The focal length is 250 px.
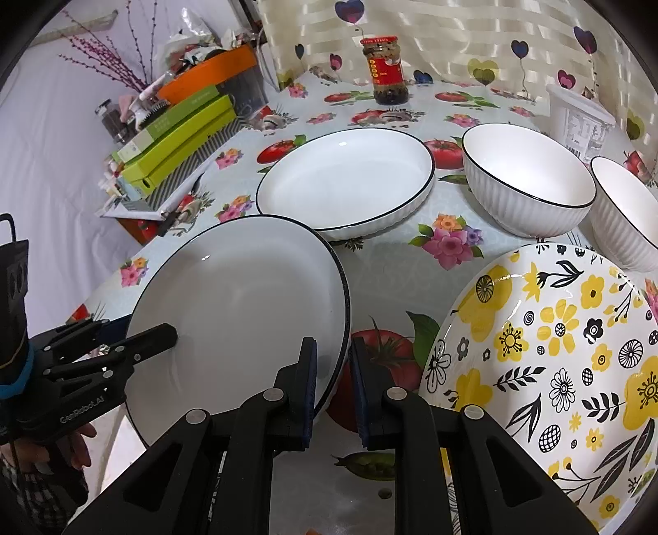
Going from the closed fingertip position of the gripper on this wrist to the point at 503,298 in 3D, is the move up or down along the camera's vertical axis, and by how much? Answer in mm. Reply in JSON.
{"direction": "up", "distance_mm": 27}

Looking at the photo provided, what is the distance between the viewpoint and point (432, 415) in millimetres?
69

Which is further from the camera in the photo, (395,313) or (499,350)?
(395,313)

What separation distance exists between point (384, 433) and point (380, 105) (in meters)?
0.483

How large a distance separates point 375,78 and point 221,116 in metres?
0.354

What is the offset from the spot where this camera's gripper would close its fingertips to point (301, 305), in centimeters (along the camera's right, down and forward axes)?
(-1.8, -2.1, 2.4)

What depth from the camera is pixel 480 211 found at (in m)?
0.187

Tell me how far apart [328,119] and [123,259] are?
1.049 metres

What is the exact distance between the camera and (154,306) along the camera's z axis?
17.1 centimetres

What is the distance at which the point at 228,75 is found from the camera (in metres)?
0.441

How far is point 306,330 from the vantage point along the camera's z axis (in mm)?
144

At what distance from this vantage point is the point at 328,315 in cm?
13.9

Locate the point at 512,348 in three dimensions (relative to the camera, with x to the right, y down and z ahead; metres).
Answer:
(0.109, 0.041, 0.118)

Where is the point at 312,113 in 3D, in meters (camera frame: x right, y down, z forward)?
(-0.032, -0.334, 0.429)

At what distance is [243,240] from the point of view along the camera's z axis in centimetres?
18.5

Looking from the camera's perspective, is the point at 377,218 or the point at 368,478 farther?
the point at 377,218

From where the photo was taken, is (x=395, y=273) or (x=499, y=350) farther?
(x=395, y=273)

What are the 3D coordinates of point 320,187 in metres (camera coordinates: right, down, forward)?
(-0.008, -0.100, 0.263)

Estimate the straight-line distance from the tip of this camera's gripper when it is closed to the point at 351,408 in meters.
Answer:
0.043

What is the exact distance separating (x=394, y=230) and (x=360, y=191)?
2.58 inches

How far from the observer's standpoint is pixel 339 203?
23.9 cm

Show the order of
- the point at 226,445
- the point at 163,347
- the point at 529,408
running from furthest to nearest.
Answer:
the point at 163,347, the point at 529,408, the point at 226,445

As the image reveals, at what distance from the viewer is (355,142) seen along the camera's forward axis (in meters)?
0.265

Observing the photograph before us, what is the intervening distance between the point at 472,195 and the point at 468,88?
0.413m

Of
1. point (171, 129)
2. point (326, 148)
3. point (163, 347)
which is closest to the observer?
point (163, 347)

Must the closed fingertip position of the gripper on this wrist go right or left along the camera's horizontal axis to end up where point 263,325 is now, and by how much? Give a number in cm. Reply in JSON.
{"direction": "left", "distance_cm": 4.3}

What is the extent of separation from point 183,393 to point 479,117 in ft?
1.635
